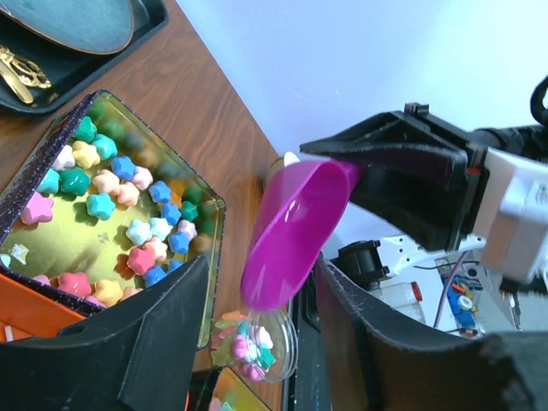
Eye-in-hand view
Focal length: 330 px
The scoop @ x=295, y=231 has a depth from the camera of 0.222 m.
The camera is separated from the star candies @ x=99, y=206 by 0.268 m.
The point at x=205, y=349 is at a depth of 0.348 m.
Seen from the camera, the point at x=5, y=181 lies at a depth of 0.234 m.
